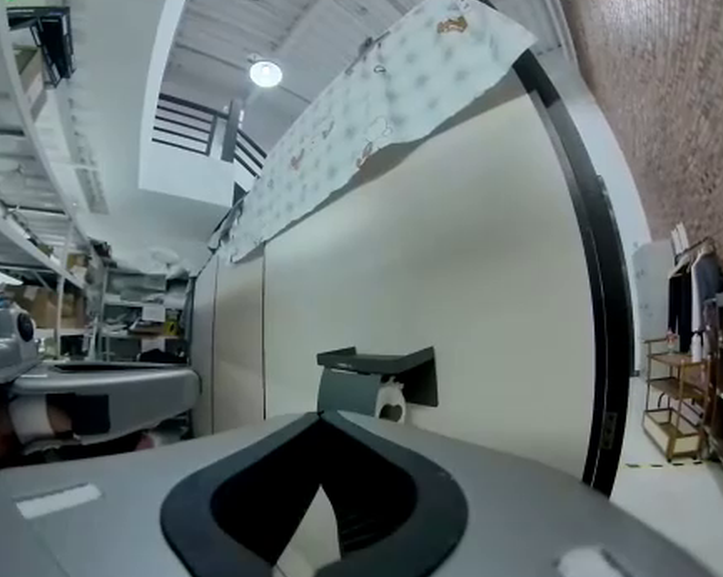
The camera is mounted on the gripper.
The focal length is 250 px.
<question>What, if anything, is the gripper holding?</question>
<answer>Nothing appears to be held.</answer>
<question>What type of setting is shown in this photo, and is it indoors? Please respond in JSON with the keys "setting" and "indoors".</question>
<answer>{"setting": "a workshop or storage-like room with shelving and a partition", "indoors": true}</answer>
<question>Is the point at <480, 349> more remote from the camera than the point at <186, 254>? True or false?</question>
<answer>False.</answer>
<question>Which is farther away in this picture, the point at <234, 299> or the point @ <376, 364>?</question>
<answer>The point at <234, 299>.</answer>
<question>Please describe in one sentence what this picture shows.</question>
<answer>The picture shows a wide-angle indoor view over a grey device with a dark opening, facing a pale partition with a paper roll on a dark wall-mounted holder and a patterned cloth draped over the top, with shelves on the left and a wooden cart and hanging clothes on the right.</answer>
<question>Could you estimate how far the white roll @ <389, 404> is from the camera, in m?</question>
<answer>0.367 m.</answer>
